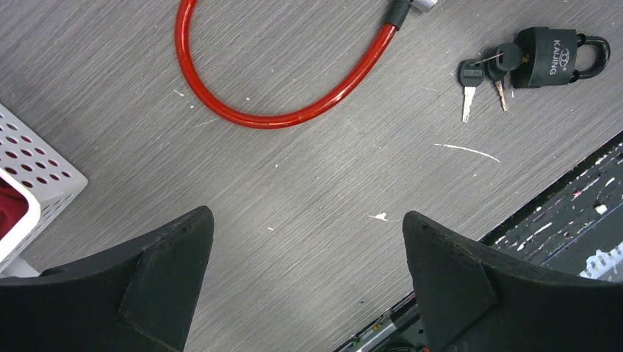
| point 82,178 to point 256,34 straight line (centimetres) | 22 |
| point 463,298 to point 206,290 straight line (centimetres) | 32 |
| point 418,64 to point 544,83 straight line (centimetres) | 12 |
| estimated depth of point 544,83 (centimetres) | 31 |
| depth of point 256,34 (centimetres) | 30 |
| depth at point 418,64 (centimetres) | 32 |
